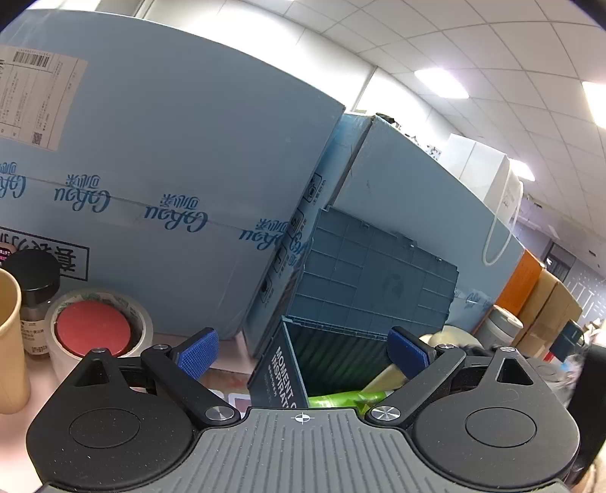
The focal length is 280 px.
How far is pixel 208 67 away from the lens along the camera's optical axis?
164 mm

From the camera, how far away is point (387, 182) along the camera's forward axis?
24.5cm

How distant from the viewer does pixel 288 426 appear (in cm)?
5.7

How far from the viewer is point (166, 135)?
0.179m

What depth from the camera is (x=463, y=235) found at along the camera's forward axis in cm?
32.5

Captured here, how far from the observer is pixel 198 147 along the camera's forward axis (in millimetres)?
195

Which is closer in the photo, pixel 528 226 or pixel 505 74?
pixel 505 74

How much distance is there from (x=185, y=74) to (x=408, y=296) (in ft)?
0.955

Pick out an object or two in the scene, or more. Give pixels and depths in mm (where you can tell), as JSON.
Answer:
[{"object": "table", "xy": [42, 383]}, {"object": "paper cup", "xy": [10, 338]}, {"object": "tape roll", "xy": [100, 328], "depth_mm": 170}, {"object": "dark-capped jar", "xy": [34, 288]}]

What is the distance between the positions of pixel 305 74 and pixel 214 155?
3.896m

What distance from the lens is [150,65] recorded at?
0.145 m

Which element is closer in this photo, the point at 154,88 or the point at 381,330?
the point at 154,88

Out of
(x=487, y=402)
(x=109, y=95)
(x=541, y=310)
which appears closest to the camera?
(x=487, y=402)

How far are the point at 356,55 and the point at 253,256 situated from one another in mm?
4278

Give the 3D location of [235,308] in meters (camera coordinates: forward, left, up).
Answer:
(0.289, 0.072, -0.048)

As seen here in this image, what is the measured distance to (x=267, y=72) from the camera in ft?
0.596

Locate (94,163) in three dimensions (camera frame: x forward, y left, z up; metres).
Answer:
(0.164, 0.162, 0.076)

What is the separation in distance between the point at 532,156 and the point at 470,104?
128.8 cm
